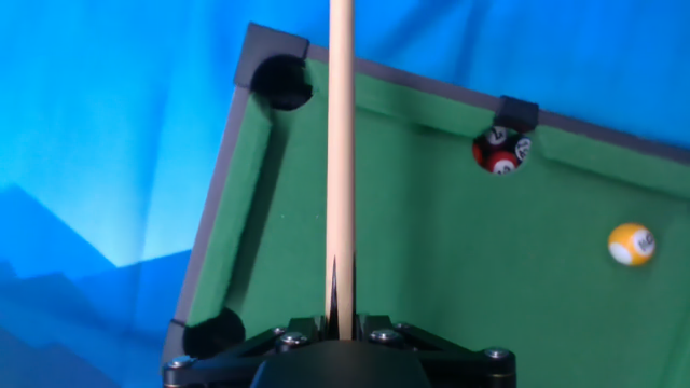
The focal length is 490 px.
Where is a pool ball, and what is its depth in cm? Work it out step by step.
Pixel: (631, 238)
Opposite edges: (631, 223), (631, 265)
Size in the image = 265 − 223 = 42 px
Actual size ≈ 2.6 cm
Distance = focal length × actual size / size in the image = 490 × 2.6 / 42 = 30.3 cm
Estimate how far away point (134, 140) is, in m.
0.382
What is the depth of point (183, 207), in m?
0.386
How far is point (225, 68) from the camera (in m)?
0.373
